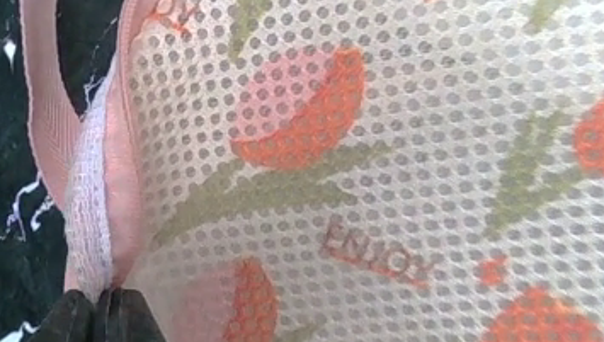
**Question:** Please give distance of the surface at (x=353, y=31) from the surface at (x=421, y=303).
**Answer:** 0.06 m.

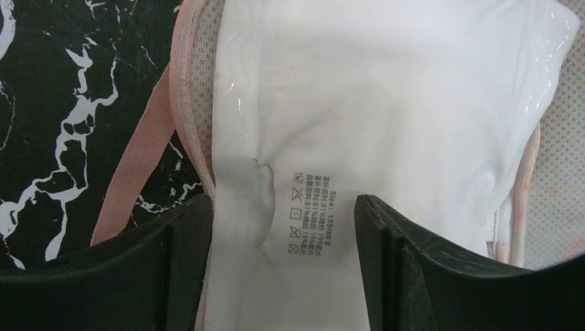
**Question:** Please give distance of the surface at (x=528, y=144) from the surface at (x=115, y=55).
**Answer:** 0.22 m.

